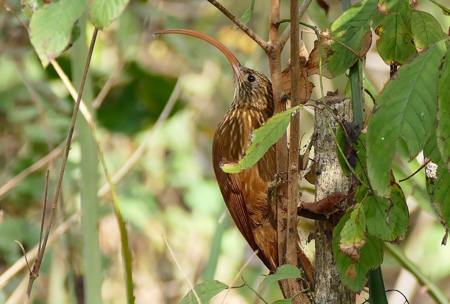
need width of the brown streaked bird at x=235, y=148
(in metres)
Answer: 0.046 metres
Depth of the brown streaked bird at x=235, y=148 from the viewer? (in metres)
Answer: 0.582 metres
